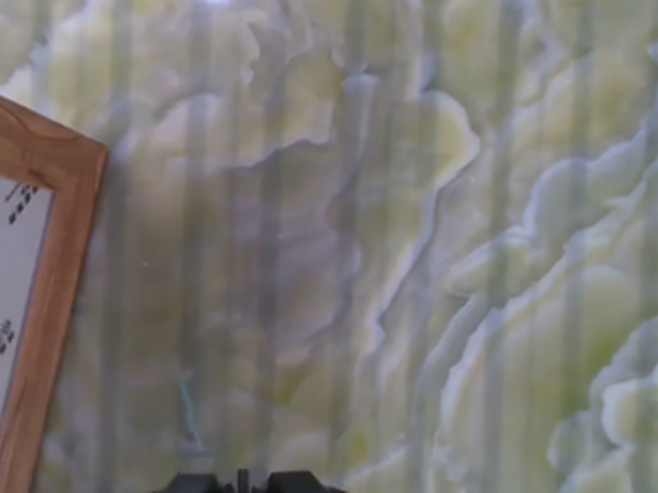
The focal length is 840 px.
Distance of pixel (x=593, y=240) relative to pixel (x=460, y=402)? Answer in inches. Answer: 4.3 in
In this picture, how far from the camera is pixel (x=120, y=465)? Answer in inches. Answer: 16.9 in
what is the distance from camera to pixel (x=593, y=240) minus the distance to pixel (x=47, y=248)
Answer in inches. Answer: 2.5 in
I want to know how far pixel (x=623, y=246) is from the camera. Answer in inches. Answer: 18.1 in
